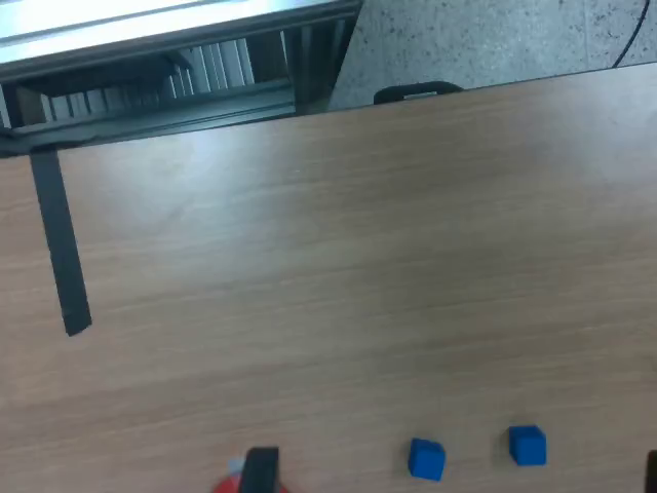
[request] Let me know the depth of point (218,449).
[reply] 56.3cm
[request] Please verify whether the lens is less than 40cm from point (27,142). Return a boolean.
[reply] False
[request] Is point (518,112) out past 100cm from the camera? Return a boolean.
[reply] False
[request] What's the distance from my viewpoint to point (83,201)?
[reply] 53.6cm
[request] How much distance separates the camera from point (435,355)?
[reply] 56.3cm
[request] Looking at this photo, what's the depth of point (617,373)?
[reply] 57.2cm
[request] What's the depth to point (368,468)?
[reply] 57.1cm
